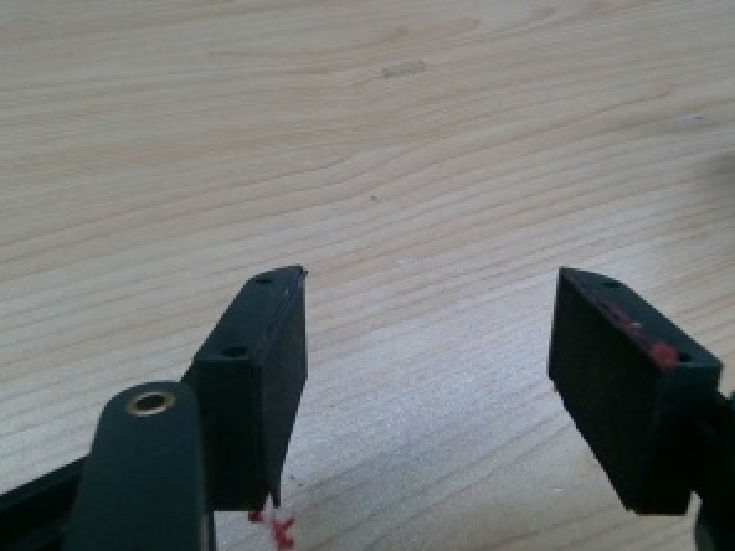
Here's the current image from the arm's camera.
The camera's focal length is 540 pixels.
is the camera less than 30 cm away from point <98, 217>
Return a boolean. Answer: True
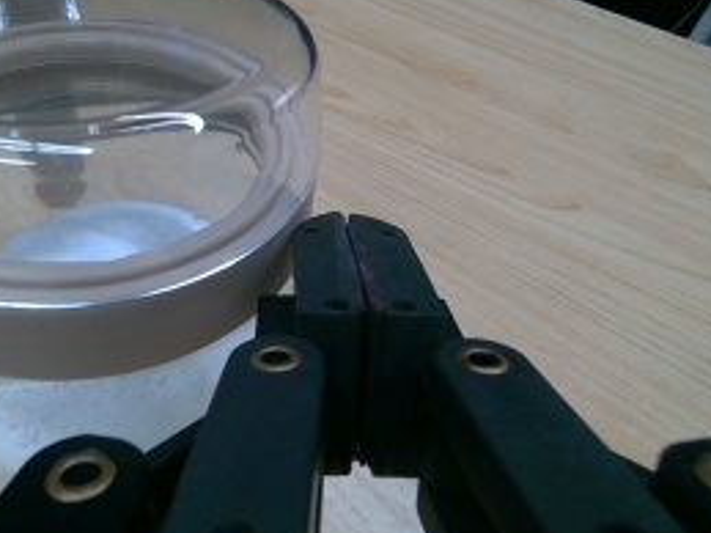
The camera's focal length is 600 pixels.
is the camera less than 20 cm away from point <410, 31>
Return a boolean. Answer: False
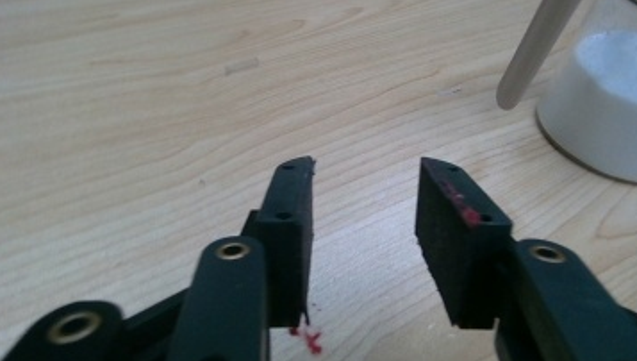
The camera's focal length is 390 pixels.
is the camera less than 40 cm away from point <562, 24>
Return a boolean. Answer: True
